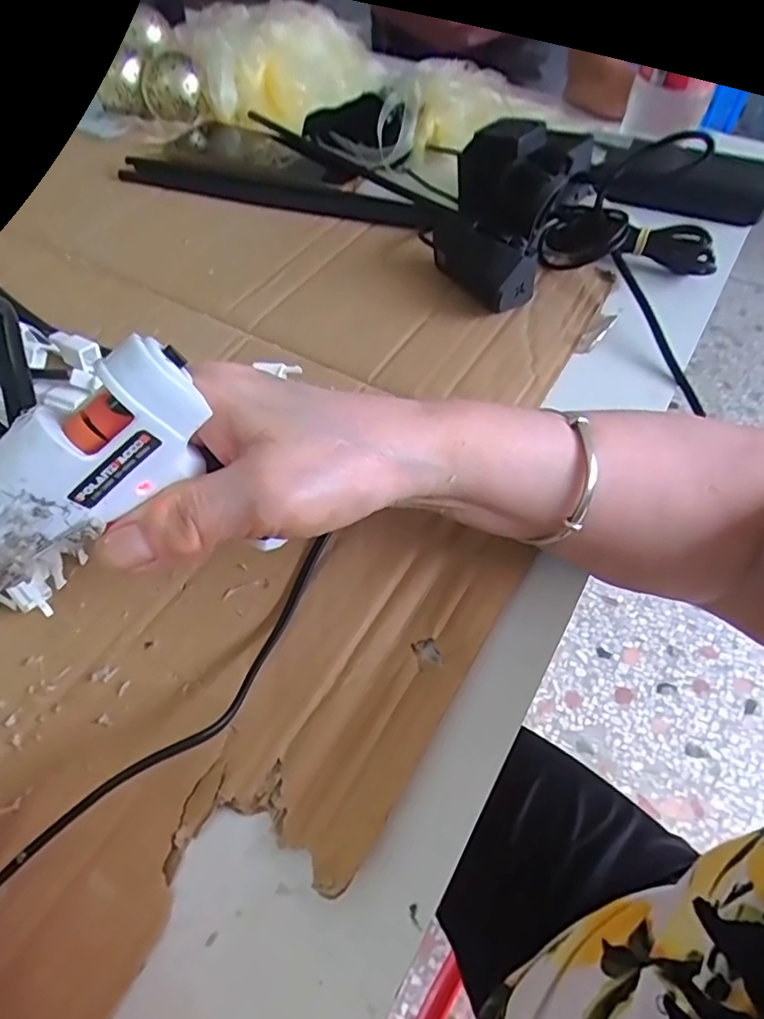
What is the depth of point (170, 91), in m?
0.533
